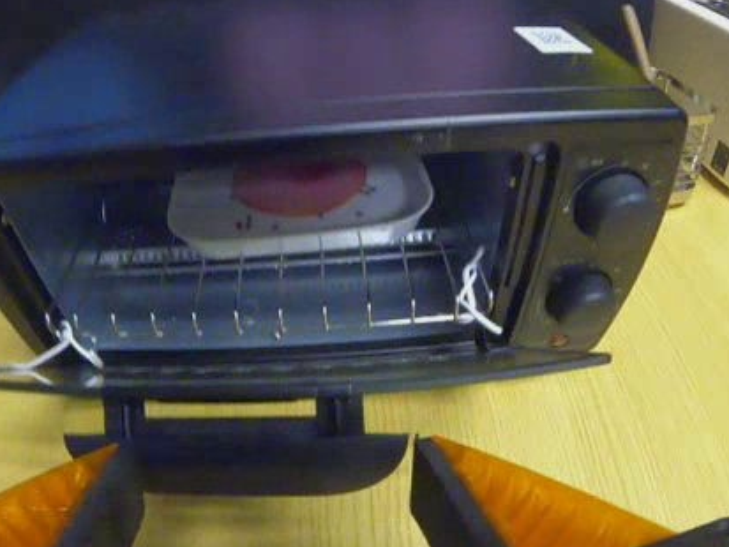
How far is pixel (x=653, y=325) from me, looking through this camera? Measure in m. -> 0.344 m
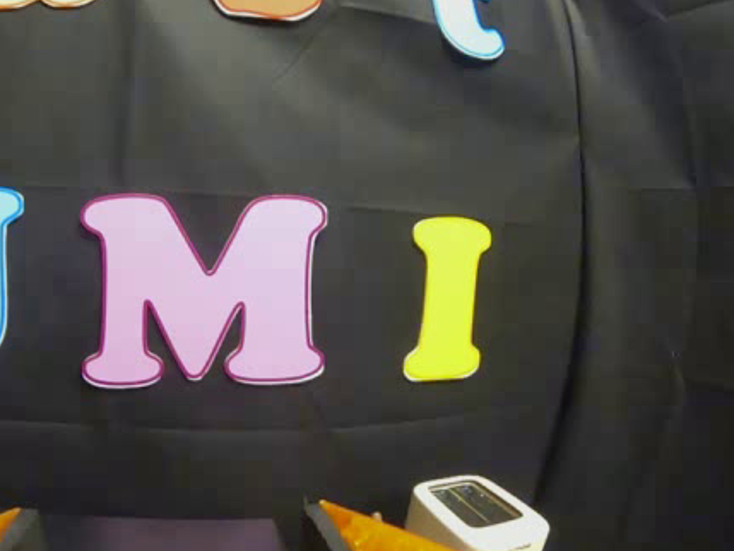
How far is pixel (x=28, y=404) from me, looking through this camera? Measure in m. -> 0.673 m
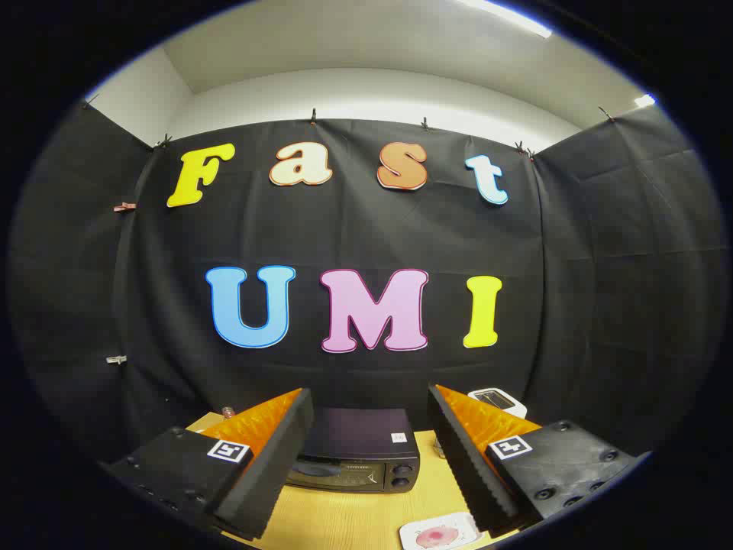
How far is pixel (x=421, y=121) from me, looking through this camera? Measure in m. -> 0.981 m
